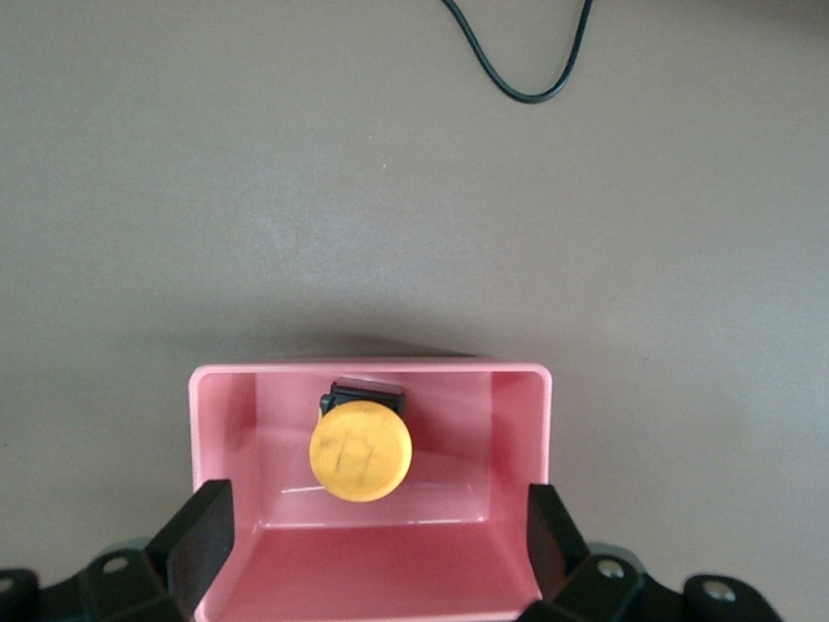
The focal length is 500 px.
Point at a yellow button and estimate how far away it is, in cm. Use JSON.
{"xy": [360, 441], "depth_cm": 18.8}
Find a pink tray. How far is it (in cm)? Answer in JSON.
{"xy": [433, 551], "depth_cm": 25.2}
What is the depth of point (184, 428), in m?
0.261
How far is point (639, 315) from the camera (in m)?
0.278
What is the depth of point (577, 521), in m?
0.282
